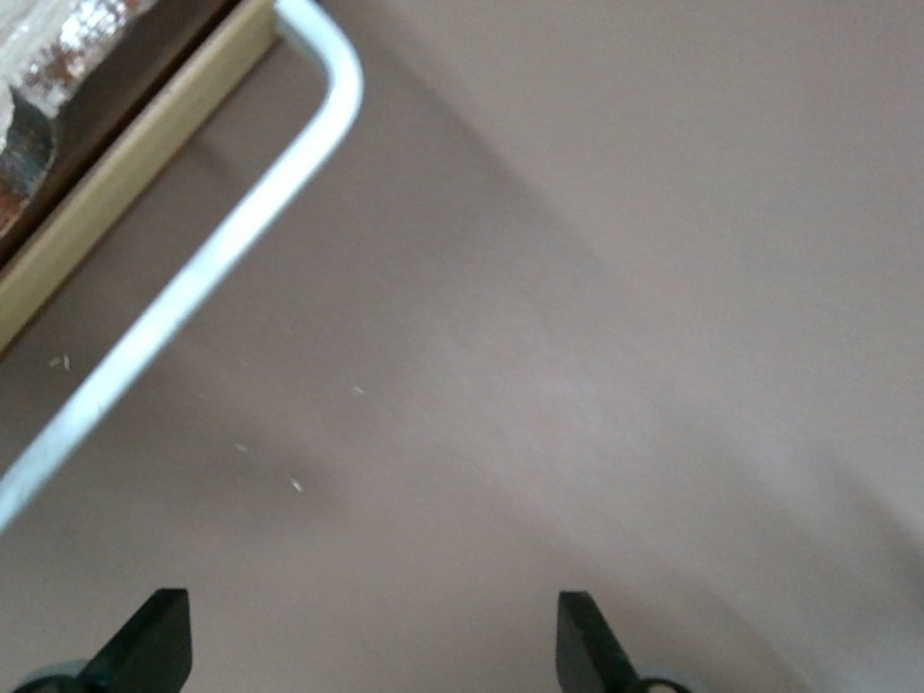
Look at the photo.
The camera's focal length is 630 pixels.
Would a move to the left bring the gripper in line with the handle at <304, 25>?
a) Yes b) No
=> a
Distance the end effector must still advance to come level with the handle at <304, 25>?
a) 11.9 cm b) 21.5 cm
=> a
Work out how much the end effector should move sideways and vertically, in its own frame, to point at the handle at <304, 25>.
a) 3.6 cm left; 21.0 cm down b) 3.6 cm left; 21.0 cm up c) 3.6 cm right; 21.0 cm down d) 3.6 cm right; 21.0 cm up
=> b
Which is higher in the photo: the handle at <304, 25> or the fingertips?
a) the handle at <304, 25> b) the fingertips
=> a
